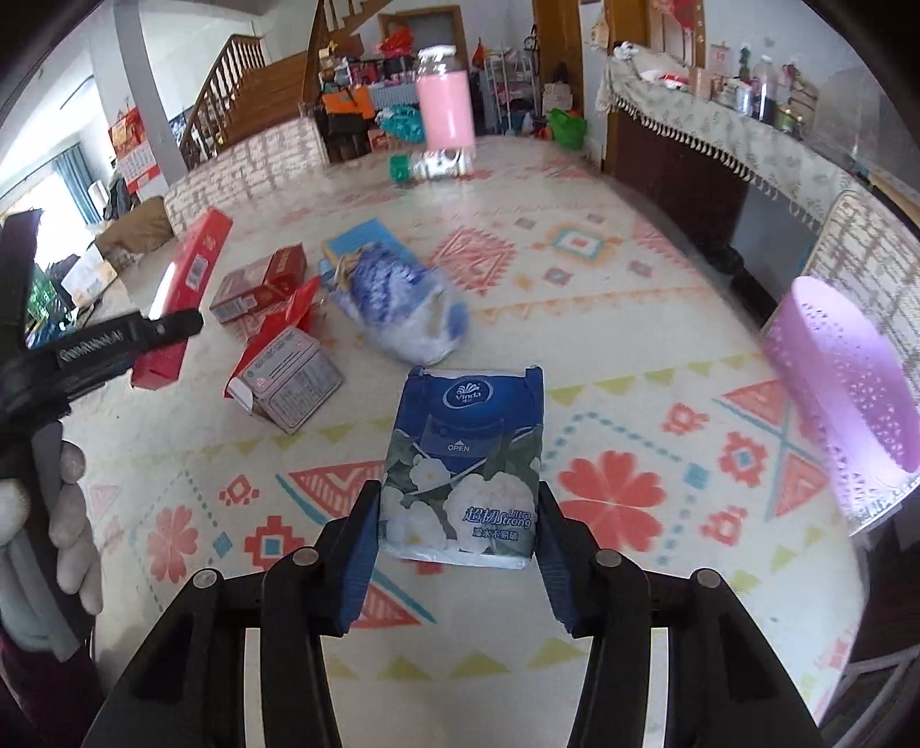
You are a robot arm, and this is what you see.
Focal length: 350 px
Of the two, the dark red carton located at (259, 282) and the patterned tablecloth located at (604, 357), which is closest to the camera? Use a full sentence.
Checking the dark red carton located at (259, 282) against the patterned tablecloth located at (604, 357), the one with less depth is the patterned tablecloth.
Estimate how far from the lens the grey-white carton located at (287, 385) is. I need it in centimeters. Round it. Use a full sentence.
Seen from the camera, the grey-white carton located at (287, 385) lies at a depth of 17 cm.
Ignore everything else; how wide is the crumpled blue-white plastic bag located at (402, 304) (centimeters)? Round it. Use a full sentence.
Side to side, the width of the crumpled blue-white plastic bag located at (402, 304) is about 5 cm.
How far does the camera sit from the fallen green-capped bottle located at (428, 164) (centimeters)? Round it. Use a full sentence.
The fallen green-capped bottle located at (428, 164) is at a depth of 37 cm.
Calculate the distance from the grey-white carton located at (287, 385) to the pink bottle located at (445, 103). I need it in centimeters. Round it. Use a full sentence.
The 3D distance between the grey-white carton located at (287, 385) and the pink bottle located at (445, 103) comes to 42 cm.
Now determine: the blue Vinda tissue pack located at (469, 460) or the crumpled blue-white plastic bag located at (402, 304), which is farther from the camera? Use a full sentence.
Seen from the camera, of the blue Vinda tissue pack located at (469, 460) and the crumpled blue-white plastic bag located at (402, 304) the further one is the crumpled blue-white plastic bag.
